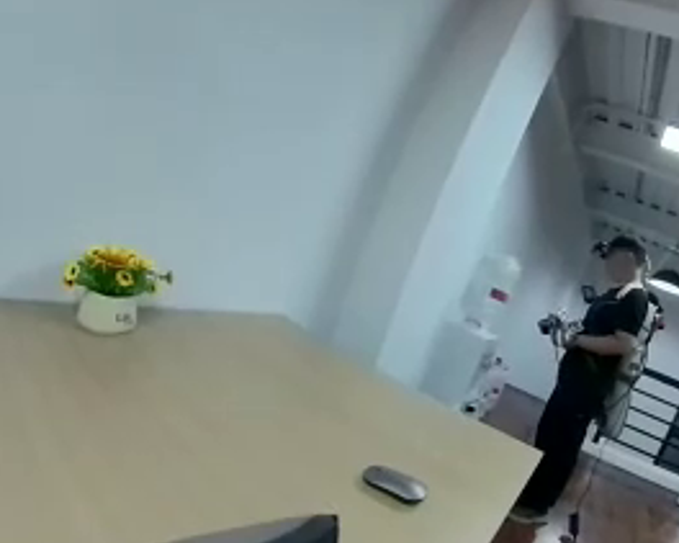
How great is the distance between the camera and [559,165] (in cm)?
310.9

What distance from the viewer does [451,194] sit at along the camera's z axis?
5.366 feet

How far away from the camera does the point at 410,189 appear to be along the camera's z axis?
1668 mm

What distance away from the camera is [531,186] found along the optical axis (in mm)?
2810

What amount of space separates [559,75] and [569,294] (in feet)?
9.266

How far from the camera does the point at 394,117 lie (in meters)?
1.593

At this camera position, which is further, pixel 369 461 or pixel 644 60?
pixel 644 60

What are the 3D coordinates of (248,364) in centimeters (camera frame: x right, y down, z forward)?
(-21.9, 20.8, 95.8)

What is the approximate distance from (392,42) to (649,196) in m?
3.751

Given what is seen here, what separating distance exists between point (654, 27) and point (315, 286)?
6.651 ft

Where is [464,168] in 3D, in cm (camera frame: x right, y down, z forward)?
(50.7, -46.0, 164.1)

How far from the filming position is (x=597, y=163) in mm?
3557

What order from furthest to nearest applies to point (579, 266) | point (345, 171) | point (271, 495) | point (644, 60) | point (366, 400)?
point (579, 266) → point (644, 60) → point (345, 171) → point (366, 400) → point (271, 495)

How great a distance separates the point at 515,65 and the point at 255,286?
1455 millimetres

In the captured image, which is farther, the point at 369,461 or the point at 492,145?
the point at 492,145

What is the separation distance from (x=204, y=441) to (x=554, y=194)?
3528mm

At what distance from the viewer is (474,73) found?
1.594 meters

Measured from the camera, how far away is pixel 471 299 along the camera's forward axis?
224.1cm

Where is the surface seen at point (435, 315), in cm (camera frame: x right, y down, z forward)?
(46.2, 21.2, 190.3)

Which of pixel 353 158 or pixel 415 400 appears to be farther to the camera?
pixel 353 158

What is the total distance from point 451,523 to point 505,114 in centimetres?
178.1

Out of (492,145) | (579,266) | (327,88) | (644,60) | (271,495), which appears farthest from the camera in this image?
(579,266)

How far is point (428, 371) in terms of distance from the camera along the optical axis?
2.193 metres
